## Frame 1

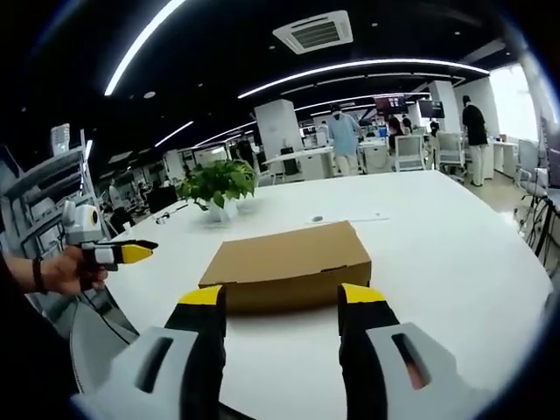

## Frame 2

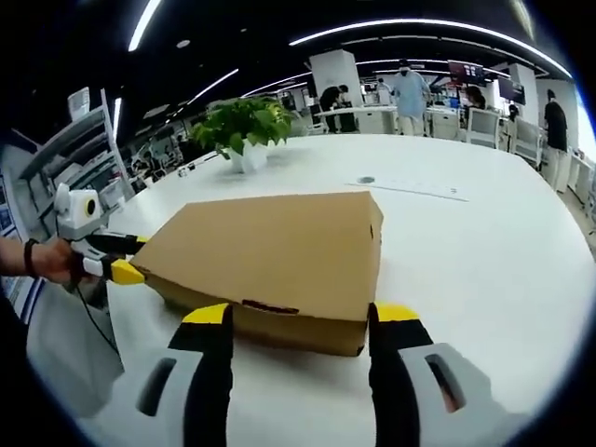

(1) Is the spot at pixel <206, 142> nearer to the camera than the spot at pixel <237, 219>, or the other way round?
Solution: spot at pixel <237, 219>
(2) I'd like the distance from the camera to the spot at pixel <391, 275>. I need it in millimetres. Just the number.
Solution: 214
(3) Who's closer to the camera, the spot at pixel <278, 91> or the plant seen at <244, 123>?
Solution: plant seen at <244, 123>
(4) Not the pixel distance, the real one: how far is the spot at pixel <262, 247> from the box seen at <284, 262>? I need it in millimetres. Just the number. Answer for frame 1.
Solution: 82
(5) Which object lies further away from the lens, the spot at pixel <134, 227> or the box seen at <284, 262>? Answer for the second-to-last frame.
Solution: spot at pixel <134, 227>
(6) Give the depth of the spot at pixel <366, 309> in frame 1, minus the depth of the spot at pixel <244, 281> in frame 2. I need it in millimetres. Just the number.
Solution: -61
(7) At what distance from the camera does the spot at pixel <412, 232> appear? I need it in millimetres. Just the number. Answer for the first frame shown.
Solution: 406
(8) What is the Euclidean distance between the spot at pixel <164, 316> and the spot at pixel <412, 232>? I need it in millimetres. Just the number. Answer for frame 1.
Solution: 670
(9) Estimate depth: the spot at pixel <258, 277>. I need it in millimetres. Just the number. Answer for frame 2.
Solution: 137
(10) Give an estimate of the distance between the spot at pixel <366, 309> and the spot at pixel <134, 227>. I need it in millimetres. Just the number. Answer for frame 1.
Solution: 1844
